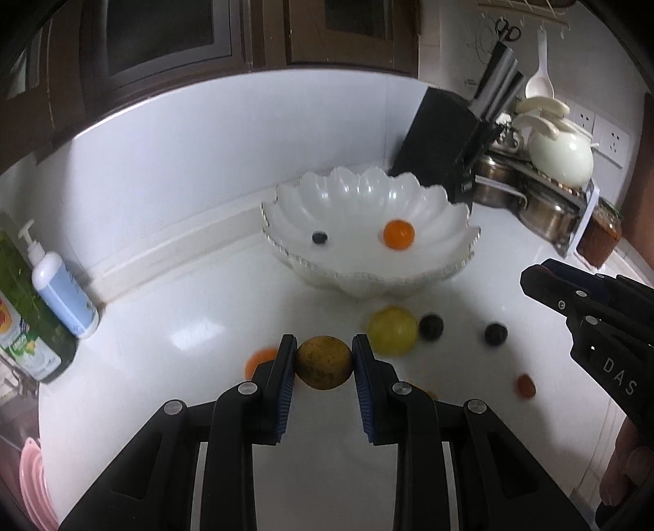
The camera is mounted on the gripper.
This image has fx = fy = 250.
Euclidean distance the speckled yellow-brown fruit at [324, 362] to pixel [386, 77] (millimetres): 500
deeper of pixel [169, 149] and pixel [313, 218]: pixel [313, 218]
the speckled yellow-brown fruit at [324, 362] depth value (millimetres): 104
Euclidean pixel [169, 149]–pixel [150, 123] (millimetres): 48
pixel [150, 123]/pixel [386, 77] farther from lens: pixel [386, 77]
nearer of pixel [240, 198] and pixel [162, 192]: pixel [162, 192]
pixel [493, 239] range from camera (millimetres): 375
